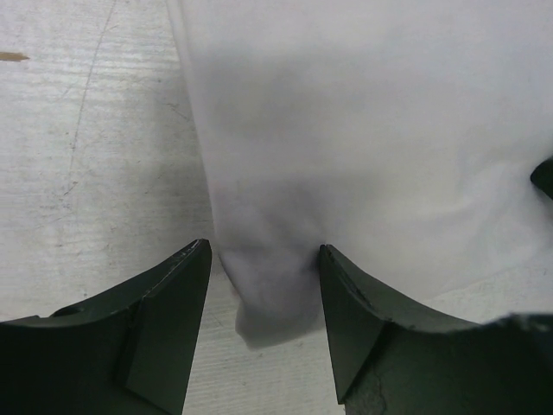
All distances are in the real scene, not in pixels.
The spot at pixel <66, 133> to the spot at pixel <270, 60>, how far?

0.090 m

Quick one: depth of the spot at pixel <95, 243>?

0.154 m

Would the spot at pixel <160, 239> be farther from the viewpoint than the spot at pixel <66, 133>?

yes

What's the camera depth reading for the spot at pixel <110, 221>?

0.153 m

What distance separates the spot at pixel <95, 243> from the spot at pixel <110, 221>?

0.012 m

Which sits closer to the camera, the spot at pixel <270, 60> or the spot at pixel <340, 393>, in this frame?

the spot at pixel <340, 393>

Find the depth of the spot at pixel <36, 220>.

0.145 m

